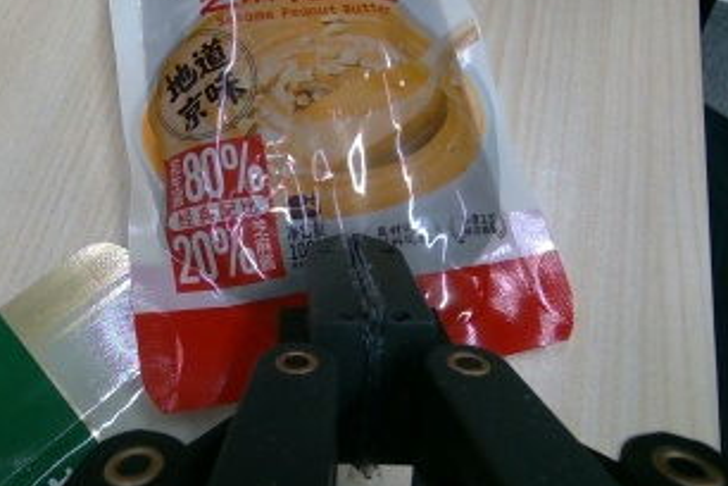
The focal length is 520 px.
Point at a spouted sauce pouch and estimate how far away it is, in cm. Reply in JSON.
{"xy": [324, 151], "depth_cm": 10.6}
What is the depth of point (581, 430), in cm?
11.1
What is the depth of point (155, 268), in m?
0.109
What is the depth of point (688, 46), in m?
0.149
